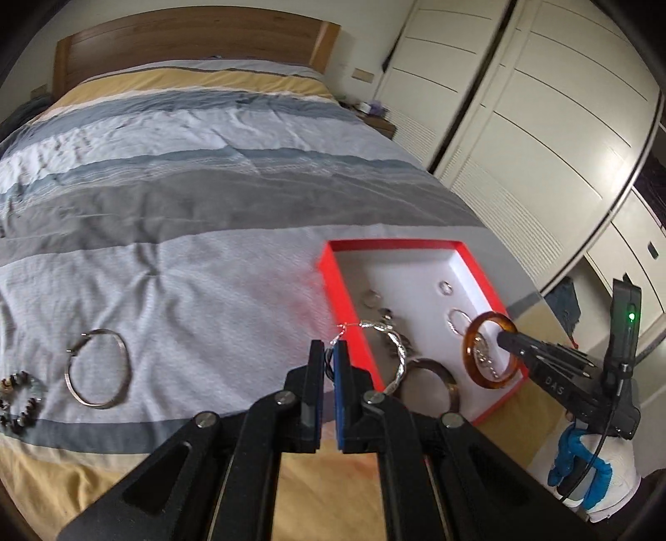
Camera distance of the spot at pixel (407, 291)? -> Approximately 282 mm
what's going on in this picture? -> two black grippers are working over a striped bed, where bracelets and rings lie on the covers and in a shallow box.
Guess how far the quilt at (208, 271) is from the lens. -> Approximately 220 mm
Depth of the red box at (339, 300) from the viewer? -> Approximately 218 mm
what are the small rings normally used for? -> wearing on fingers as jewellery
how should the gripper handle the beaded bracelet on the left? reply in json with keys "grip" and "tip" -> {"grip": "gentle pinch", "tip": "lift it slowly and don't pull hard, so the beads stay strung"}
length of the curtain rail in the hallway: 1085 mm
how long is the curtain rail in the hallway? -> the curtain rail in the hallway is 1085 mm long.
How far is it from the red box at (339, 300) over to the quilt at (208, 271)? -> Approximately 124 mm
